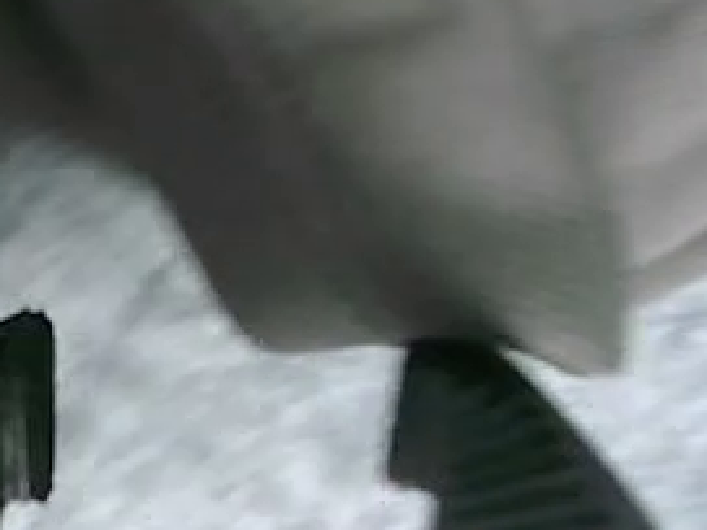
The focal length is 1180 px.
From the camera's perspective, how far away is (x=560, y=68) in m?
0.154

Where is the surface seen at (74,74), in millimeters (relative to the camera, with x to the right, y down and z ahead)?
(-32, -22, 134)

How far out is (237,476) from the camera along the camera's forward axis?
0.498 ft

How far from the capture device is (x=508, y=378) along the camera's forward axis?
0.118 meters

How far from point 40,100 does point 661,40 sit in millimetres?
80

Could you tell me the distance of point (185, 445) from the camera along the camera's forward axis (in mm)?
149

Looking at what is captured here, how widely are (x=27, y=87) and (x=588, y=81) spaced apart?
71 millimetres

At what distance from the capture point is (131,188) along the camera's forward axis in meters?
0.139

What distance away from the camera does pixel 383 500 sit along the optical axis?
0.159 metres

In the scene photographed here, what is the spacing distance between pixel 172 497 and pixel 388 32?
0.063 m

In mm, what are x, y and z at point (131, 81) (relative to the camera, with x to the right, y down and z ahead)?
(-25, -20, 129)

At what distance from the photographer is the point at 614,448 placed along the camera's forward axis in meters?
0.170

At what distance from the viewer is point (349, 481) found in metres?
0.157

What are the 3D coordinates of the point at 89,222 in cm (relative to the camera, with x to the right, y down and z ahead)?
(-3.1, -0.5, 13.9)

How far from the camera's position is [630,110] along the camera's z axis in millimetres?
158

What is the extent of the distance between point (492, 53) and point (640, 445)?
60mm
